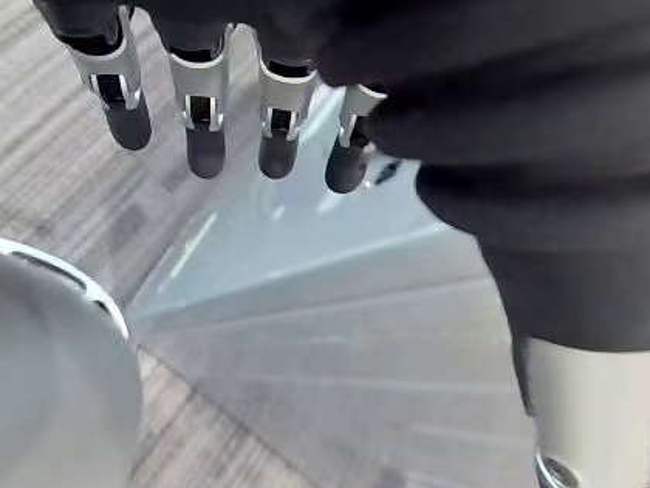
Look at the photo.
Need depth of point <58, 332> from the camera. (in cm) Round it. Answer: 15 centimetres
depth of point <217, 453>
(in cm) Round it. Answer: 66 centimetres
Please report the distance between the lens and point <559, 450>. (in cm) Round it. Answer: 11 centimetres
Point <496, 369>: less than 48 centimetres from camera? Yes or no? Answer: Yes
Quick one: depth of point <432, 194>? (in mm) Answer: 63 millimetres
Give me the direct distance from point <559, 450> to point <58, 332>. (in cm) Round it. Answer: 15 centimetres
